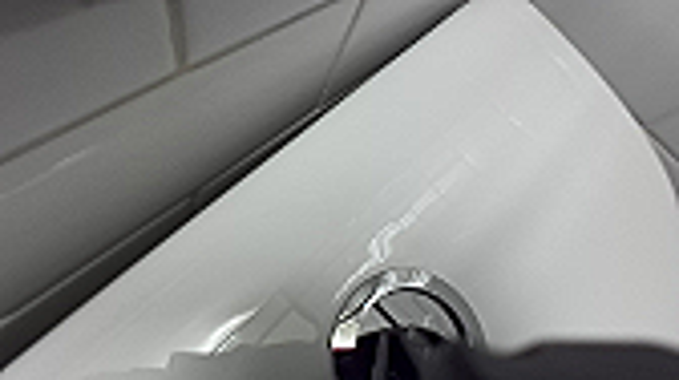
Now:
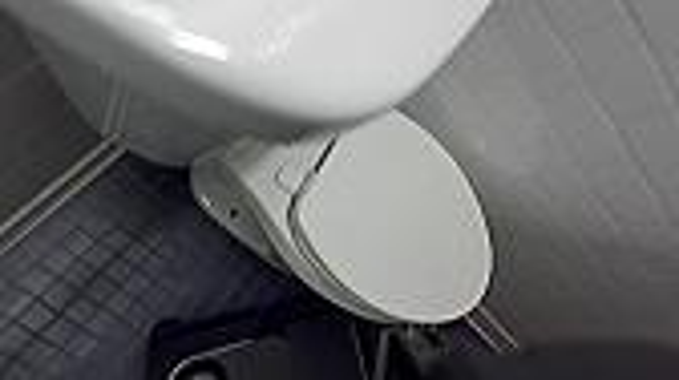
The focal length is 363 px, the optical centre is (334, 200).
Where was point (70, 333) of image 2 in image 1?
out of view
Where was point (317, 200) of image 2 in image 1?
out of view
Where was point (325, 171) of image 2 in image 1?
out of view
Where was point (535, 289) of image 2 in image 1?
out of view
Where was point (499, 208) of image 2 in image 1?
out of view
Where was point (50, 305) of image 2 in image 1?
out of view
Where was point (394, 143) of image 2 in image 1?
out of view
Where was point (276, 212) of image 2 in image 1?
out of view
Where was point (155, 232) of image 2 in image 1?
out of view
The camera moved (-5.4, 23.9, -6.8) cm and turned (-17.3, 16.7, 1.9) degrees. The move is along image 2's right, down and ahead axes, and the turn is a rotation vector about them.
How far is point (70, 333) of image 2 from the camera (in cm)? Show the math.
In image 1: out of view, so can't triangulate
Depth ≈ 75.7 cm
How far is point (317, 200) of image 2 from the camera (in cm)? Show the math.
In image 1: out of view, so can't triangulate
Depth ≈ 56.9 cm
